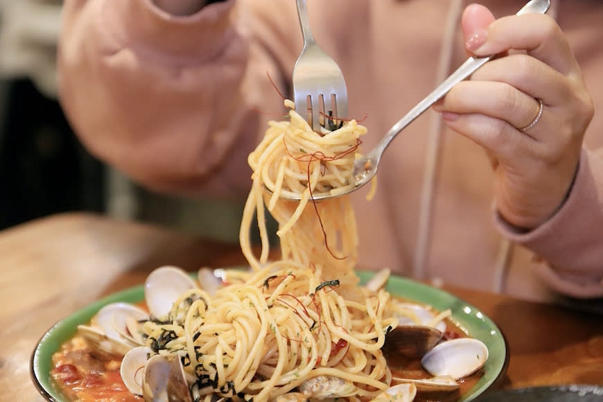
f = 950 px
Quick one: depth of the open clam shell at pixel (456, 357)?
43.6 cm
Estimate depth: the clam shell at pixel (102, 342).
43.7 cm
